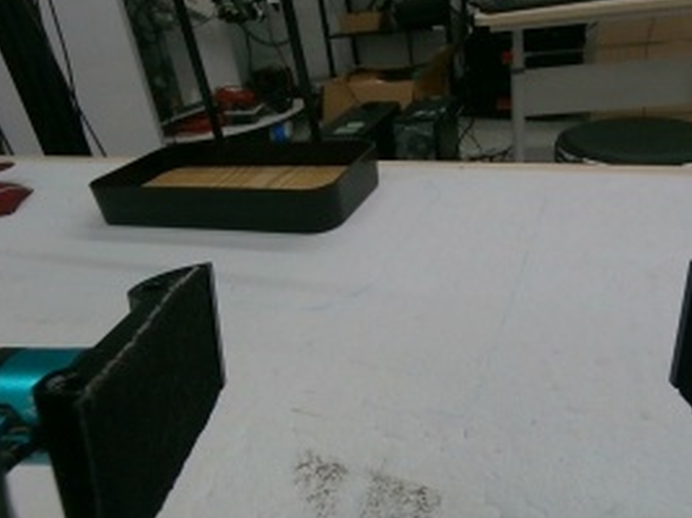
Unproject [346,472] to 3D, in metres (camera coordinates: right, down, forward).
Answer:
(0.000, 0.071, 0.185)

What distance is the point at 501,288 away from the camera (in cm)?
26.9

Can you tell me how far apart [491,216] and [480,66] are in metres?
2.618

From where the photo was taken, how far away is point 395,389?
0.712 ft

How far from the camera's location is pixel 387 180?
429 mm

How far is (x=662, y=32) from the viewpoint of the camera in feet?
6.997

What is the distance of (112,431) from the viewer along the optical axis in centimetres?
7.0

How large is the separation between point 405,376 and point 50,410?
171mm

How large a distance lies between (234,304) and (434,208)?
0.145m

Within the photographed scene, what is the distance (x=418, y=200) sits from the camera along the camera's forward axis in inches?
14.99

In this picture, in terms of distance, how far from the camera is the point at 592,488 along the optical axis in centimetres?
16.3

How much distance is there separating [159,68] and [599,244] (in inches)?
107.25

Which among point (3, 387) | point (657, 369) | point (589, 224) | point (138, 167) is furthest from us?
point (138, 167)

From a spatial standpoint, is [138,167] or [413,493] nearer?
[413,493]

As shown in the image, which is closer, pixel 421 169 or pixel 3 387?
pixel 3 387

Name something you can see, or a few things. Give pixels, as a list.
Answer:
- tray [234, 180]

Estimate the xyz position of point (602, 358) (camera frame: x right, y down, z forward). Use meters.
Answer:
(0.101, 0.039, 0.213)

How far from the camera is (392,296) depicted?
0.913ft
